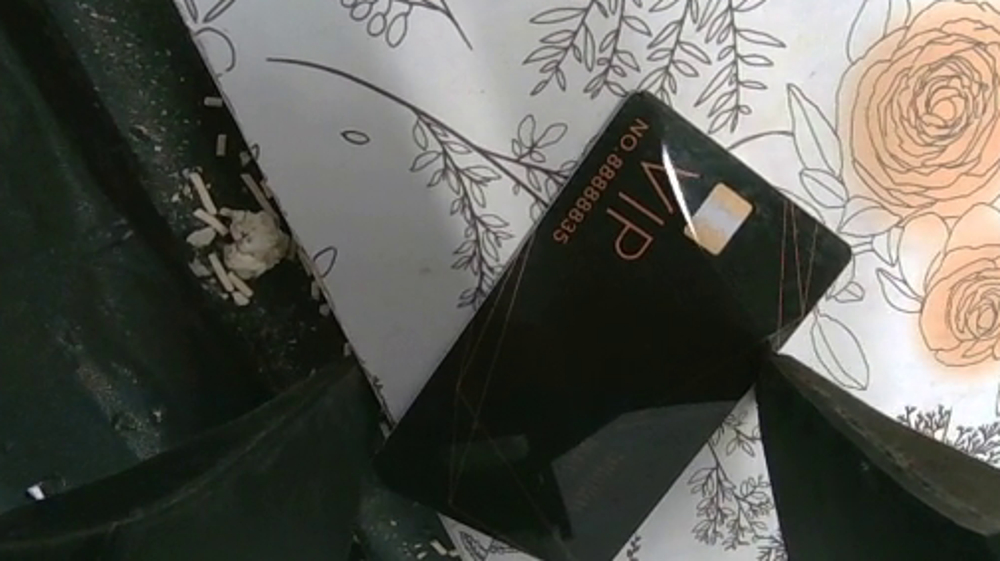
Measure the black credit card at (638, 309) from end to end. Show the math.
Actual size ≈ 8.5 cm
Endpoints: (474, 527), (747, 166)
Apparent size = √((747 − 474)² + (527 − 166)²) = 453 px
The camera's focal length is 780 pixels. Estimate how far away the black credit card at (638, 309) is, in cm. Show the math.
Depth = focal length × actual size / apparent size = 780 × 8.5 / 453 = 14.6 cm
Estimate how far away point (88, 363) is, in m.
0.13
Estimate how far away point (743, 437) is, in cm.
15.6
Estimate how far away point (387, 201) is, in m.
0.13
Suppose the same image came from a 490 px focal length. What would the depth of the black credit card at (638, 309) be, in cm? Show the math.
Depth = focal length × actual size / apparent size = 490 × 8.5 / 453 = 9.2 cm
